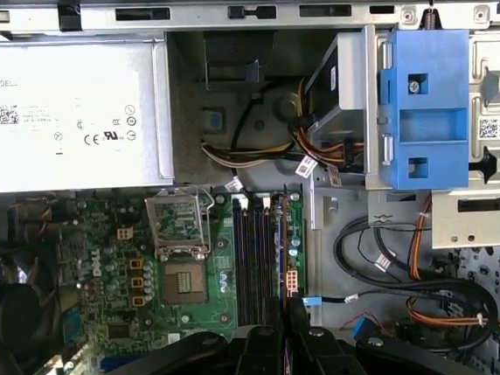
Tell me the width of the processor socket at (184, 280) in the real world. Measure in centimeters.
About 4.1 centimeters
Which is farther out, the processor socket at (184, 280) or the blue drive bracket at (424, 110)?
The processor socket
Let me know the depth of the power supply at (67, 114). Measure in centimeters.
About 18.3 centimeters
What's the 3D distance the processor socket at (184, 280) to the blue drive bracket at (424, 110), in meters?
About 0.253 meters
